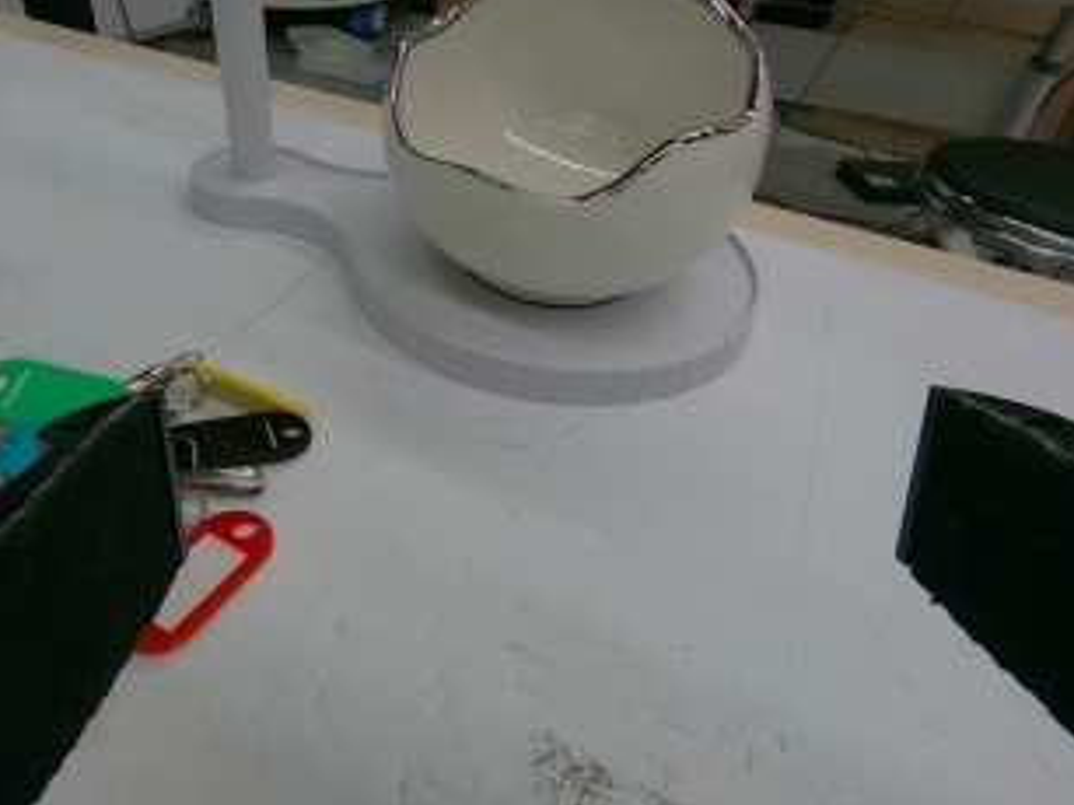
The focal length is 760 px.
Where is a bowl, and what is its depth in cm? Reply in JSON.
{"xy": [578, 99], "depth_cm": 30.6}
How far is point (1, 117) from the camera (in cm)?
41.1
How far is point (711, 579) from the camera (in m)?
0.208
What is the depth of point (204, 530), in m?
0.204
